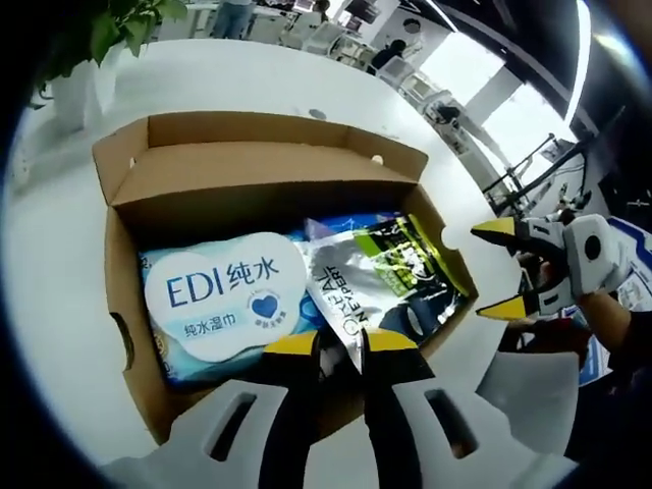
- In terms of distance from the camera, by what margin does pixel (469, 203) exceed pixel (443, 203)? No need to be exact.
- 10 cm behind.
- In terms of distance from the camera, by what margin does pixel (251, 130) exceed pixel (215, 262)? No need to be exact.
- 12 cm behind.
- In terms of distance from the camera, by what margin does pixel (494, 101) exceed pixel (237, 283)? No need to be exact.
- 286 cm behind.
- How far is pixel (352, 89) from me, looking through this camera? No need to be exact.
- About 59 cm from the camera.
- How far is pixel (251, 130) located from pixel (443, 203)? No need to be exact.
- About 43 cm apart.
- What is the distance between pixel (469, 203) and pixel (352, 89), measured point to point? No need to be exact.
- They're about 52 cm apart.
